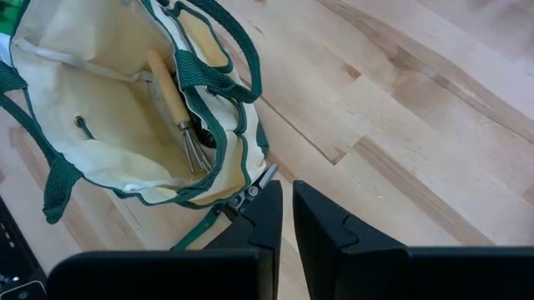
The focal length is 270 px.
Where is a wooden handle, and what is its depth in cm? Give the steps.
Pixel: (162, 75)
Edges: (151, 50), (182, 121)
Span in pixels = √((182 − 151)² + (121 − 50)²) = 77 px
Real span ≈ 8.7 cm
Depth = focal length × real span ÷ span in pixels = 270 × 8.7 ÷ 77 = 30.5 cm
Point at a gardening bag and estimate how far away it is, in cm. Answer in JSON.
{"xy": [97, 122], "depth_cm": 23.3}
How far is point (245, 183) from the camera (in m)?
0.20
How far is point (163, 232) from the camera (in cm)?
31.8
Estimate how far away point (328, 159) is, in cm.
27.7
